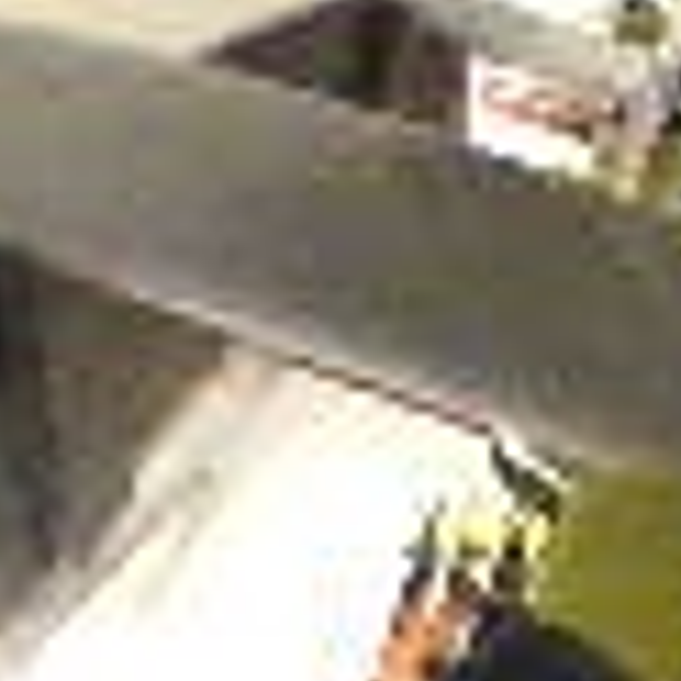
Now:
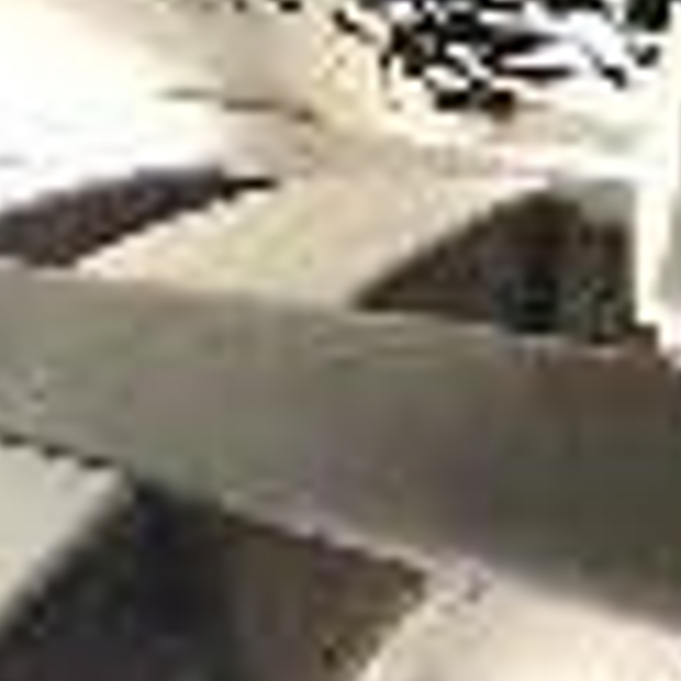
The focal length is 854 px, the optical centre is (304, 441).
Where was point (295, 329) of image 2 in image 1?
[138, 80]
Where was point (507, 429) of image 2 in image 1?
[362, 208]
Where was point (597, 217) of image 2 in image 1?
[433, 25]
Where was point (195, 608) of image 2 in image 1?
[4, 371]
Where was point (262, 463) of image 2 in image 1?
[92, 218]
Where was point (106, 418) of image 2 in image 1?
out of view
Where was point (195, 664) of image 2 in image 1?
out of view
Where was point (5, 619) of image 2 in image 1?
out of view
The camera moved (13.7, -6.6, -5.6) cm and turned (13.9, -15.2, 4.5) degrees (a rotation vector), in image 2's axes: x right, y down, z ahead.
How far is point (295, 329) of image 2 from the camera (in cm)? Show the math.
Match in image 1: (138, 80)
Lens distortion: too large to triangulate
Depth ≈ 209.3 cm
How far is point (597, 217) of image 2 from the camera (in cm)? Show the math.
Match in image 1: (433, 25)
Lens distortion: too large to triangulate
Depth ≈ 500.9 cm
